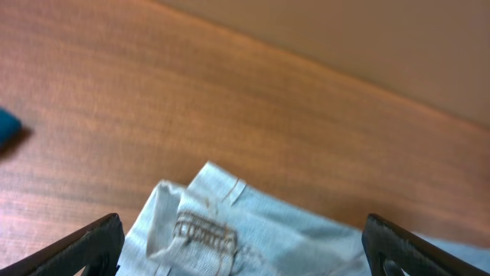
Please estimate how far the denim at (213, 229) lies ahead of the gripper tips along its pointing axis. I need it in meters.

0.051m

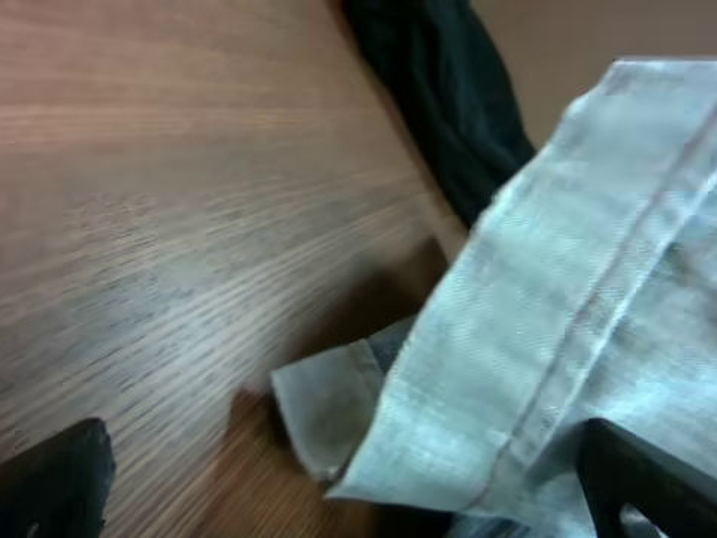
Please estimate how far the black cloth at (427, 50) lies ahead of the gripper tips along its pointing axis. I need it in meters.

0.308m

